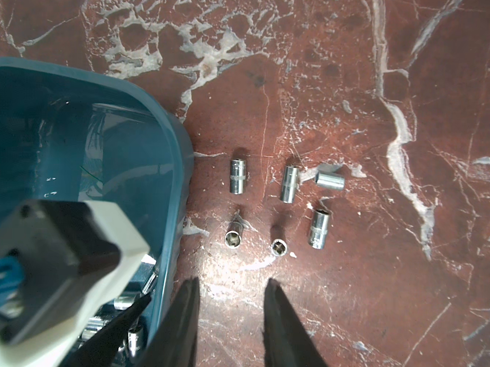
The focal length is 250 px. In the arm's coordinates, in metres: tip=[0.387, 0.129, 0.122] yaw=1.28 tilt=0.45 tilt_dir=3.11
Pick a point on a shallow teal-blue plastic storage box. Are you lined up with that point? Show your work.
Shallow teal-blue plastic storage box: at (50, 131)
Going straight down, the gripper lands at: (247, 213)
Error right in the picture ≈ -0.175 m
Error up in the picture ≈ 0.062 m
Picture right, in the arm's axes = (cos(yaw), sin(yaw)) = (cos(1.28), sin(1.28)) = (0.287, 0.958)
Picture up, in the arm's axes = (-sin(yaw), cos(yaw)) = (-0.958, 0.287)
Move = error right × picture right + error up × picture up = -0.175 × (0.287, 0.958) + 0.062 × (-0.958, 0.287) = (-0.110, -0.150) m
New position = tip + move = (0.387, 0.129) + (-0.110, -0.150) = (0.277, -0.021) m
Distance to move = √((-0.110)² + (-0.150)²) = 0.186 m
Lined up (within 0.02 m)? 0.186 ≥ 0.02, so no
